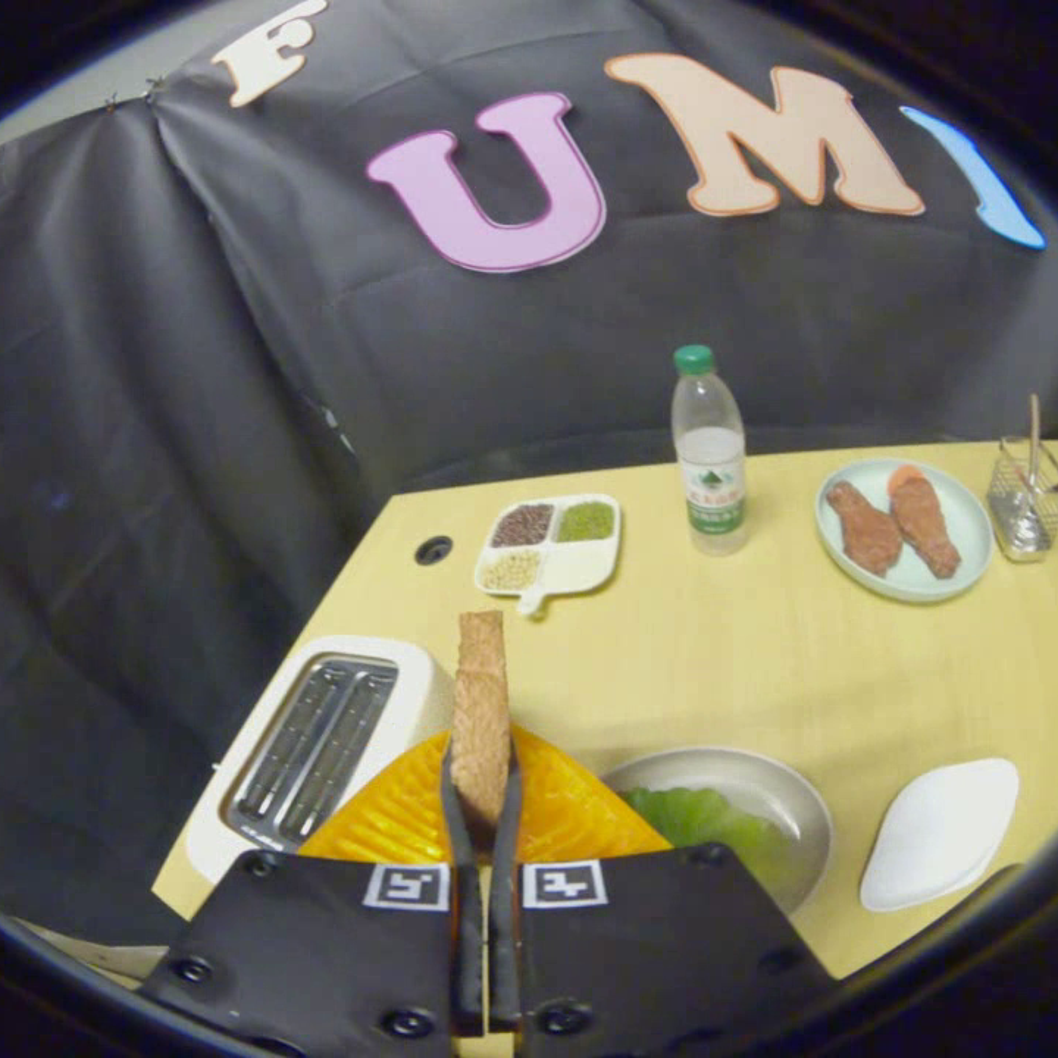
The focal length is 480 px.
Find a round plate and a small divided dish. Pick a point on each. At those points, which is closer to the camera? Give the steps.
Round plate: pixel (764, 788), depth ~ 23.7 cm
Small divided dish: pixel (537, 567), depth ~ 49.7 cm
Compare the depths: 23.7 < 49.7
Closer: round plate
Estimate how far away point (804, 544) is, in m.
0.406
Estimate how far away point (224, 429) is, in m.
0.654
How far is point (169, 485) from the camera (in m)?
0.602
